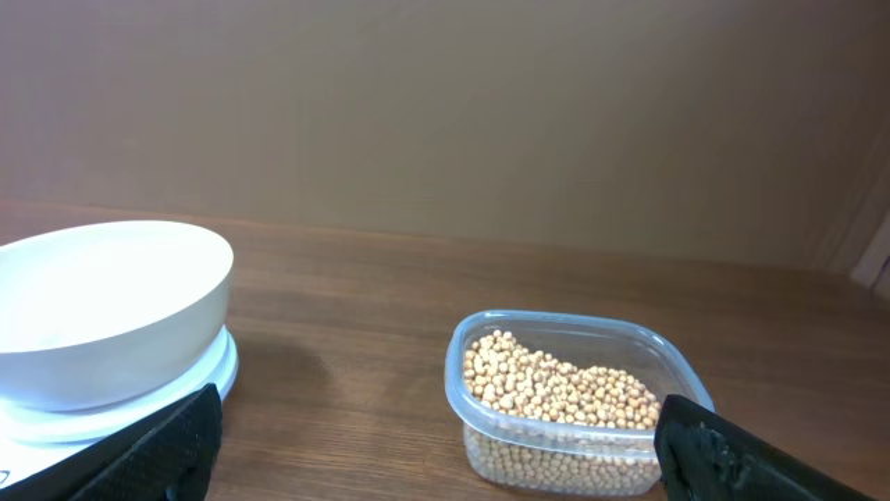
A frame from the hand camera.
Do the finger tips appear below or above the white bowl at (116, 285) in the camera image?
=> Below
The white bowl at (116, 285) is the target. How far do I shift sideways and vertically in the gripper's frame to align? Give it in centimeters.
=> 26.5 cm to the left, 10.6 cm down
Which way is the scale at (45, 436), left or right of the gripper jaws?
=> Left
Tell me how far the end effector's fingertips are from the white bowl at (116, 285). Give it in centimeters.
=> 37.6 cm
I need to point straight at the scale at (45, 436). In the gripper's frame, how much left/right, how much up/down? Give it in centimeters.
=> 22.9 cm to the left, 13.4 cm down
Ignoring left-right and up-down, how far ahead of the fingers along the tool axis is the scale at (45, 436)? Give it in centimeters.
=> 11.7 cm
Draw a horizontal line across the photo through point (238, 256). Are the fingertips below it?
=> Yes
